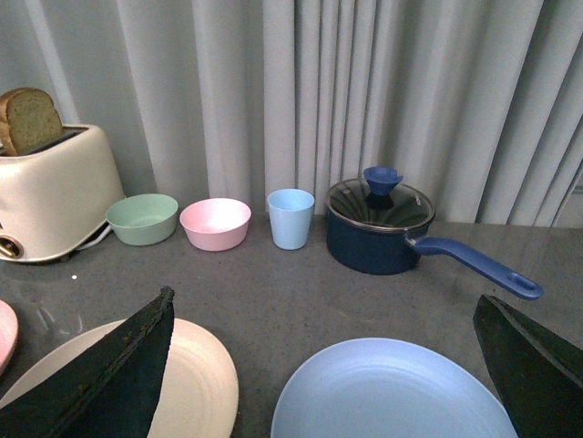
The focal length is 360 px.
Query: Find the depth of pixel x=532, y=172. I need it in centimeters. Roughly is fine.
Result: 62 centimetres.
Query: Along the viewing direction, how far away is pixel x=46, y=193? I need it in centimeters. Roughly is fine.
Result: 51 centimetres.
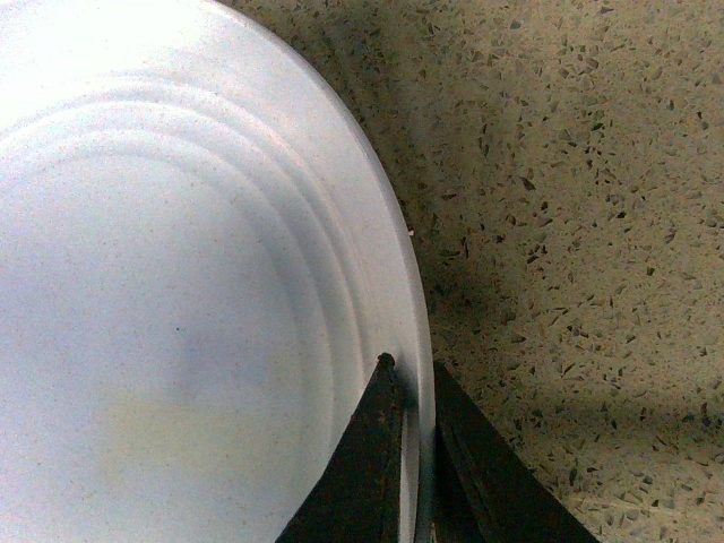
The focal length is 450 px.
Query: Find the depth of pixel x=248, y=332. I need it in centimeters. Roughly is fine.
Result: 12 centimetres.
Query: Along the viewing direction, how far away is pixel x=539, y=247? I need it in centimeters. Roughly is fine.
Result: 11 centimetres.
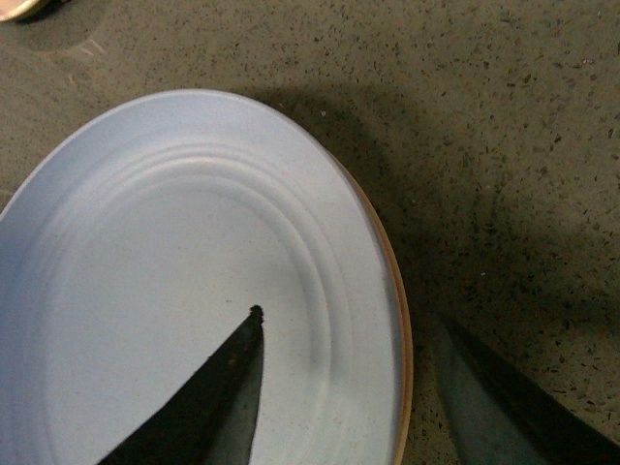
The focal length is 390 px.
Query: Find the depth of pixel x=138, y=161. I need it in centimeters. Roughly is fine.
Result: 19 centimetres.
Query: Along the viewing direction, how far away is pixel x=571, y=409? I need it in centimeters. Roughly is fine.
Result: 12 centimetres.
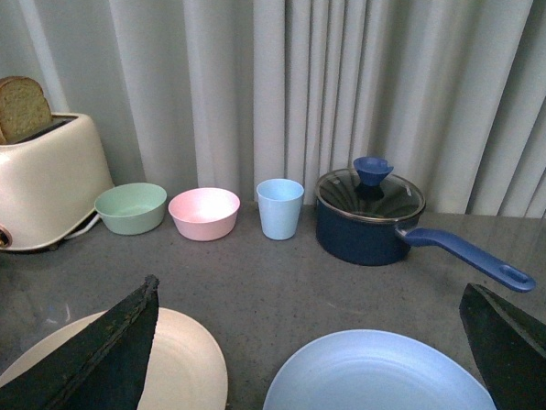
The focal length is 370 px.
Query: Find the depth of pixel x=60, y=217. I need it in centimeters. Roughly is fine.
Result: 56 centimetres.
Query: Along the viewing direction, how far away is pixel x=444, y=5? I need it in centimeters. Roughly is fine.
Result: 51 centimetres.
